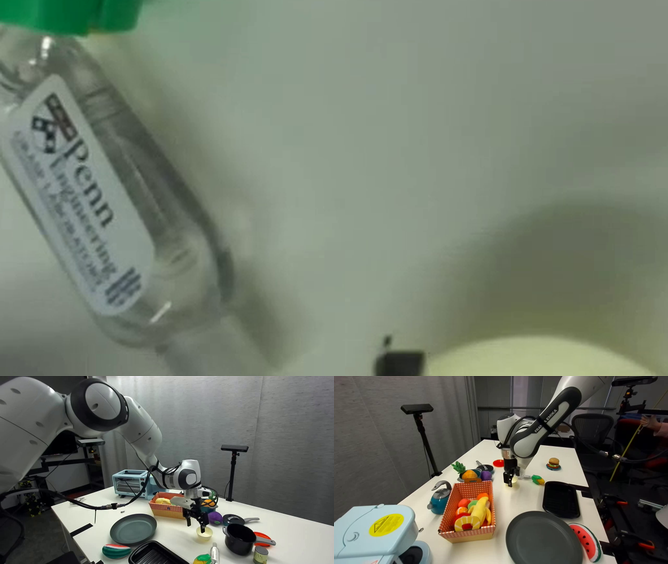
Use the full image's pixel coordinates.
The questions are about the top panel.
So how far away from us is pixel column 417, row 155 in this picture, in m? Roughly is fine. ~0.21m
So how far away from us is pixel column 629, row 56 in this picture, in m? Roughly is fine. ~0.19m
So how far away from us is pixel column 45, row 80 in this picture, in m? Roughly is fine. ~0.22m
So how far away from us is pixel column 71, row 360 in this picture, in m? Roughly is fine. ~0.25m
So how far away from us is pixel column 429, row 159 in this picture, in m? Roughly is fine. ~0.21m
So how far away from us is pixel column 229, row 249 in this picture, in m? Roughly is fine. ~0.23m
